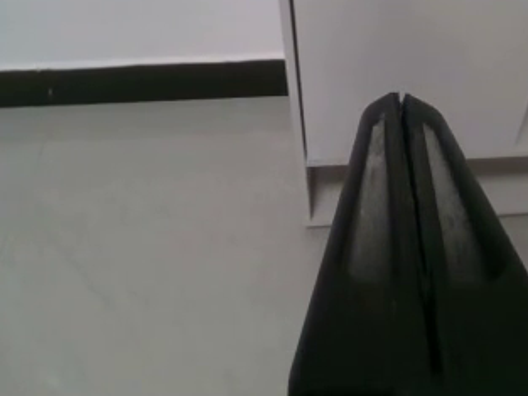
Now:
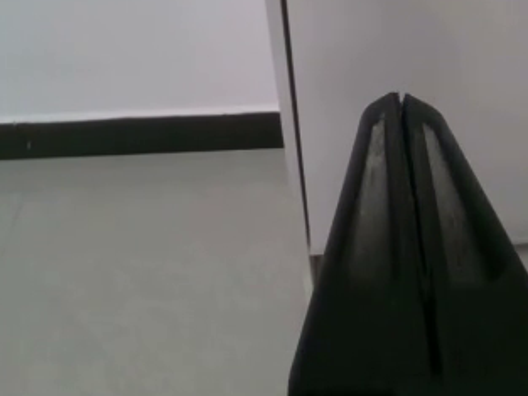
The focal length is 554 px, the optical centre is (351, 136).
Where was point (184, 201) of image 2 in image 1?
[193, 140]
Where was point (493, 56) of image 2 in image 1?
out of view
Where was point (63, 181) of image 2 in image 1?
[81, 124]
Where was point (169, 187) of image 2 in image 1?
[178, 129]
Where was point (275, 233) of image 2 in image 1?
[276, 166]
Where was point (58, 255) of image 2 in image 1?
[79, 186]
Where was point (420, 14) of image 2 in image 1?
out of view
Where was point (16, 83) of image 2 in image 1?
[40, 31]
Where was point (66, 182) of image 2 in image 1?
[84, 125]
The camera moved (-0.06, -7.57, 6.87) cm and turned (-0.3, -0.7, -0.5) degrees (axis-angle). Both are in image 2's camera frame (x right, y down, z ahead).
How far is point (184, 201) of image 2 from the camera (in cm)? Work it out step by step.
Same point in image 1: (193, 140)
Lens distortion: small
With the camera's turn undone = (193, 140) rotated by (0.3, 0.7, 0.5) degrees = (200, 136)
Shift in y = 136 - 201 = -65 px
Pixels from centre = 136 - 136 = 0 px
Depth = (focal length · move down - pixels from centre · move ahead) / shift = (554 · (-7.57) - 0 · 6.87) / (-65) = (-4193.78 - 0) / (-65) = -4193.78 / (-65) = 64.5 cm
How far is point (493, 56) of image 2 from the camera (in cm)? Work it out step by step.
Same point in image 1: out of view, so can't triangulate
Depth ≈ 31.9 cm
